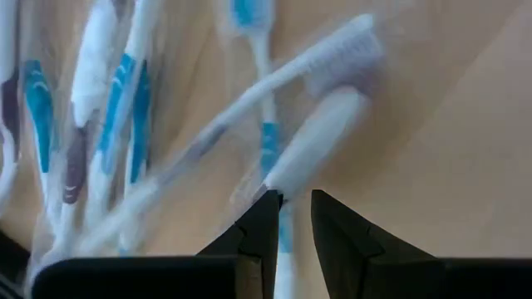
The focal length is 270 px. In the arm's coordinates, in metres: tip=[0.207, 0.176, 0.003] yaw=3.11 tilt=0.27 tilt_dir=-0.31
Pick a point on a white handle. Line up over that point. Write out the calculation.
White handle: at (312, 145)
Spot straight below the gripper: (297, 189)
Error right in the picture ≈ 0.006 m
Error up in the picture ≈ 0.020 m
Picture right, in the arm's axes = (cos(yaw), sin(yaw)) = (cos(3.11), sin(3.11)) = (-1.000, 0.032)
Picture up, in the arm's axes = (-sin(yaw), cos(yaw)) = (-0.032, -1.000)
Move = error right * picture right + error up * picture up = 0.006 * (-1.000, 0.032) + 0.020 * (-0.032, -1.000) = (-0.007, -0.020) m
Target = tip + move = (0.207, 0.176) + (-0.007, -0.020) = (0.200, 0.156) m
Length of the move = sqrt((-0.007)^2 + (-0.020)^2) = 0.021 m
Lined up before moving (within 0.02 m)? 0.021 >= 0.02, so no
